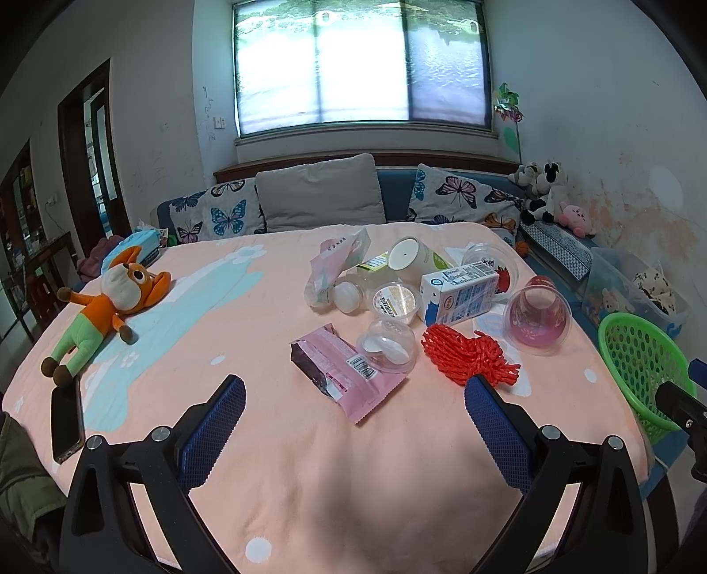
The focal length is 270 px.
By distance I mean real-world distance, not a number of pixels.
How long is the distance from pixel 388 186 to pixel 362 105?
1013 mm

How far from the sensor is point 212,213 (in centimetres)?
121.9

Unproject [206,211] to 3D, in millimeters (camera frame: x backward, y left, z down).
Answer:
(-1216, 761, -462)

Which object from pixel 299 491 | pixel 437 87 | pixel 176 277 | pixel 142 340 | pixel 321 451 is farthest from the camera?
pixel 437 87

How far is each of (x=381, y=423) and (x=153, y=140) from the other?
6.526 feet

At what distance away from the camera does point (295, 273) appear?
1.604ft

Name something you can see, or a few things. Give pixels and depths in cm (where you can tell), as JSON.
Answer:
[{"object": "milk carton", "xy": [462, 292], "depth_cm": 31.5}, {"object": "orange plush toy", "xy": [108, 305]}, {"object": "pink wrapper", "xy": [347, 373], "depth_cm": 25.8}, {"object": "peach-covered table", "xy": [274, 442], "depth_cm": 21.9}, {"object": "clear lidded cup", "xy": [389, 347]}, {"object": "dark phone", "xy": [66, 417]}]

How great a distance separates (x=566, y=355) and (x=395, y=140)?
194.7 cm

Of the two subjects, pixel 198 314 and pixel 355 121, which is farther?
pixel 355 121

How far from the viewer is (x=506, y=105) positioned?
3.506 feet

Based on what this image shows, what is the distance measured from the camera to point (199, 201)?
3.960ft

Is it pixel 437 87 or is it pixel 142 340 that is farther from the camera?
pixel 437 87

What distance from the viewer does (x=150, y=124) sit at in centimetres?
110.9

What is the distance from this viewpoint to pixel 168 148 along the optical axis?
1228 millimetres

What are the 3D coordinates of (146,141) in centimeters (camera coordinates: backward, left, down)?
(-117.2, 136.5, -105.2)

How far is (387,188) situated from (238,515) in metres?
1.366

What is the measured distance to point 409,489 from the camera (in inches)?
7.02

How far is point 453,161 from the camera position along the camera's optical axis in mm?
1457
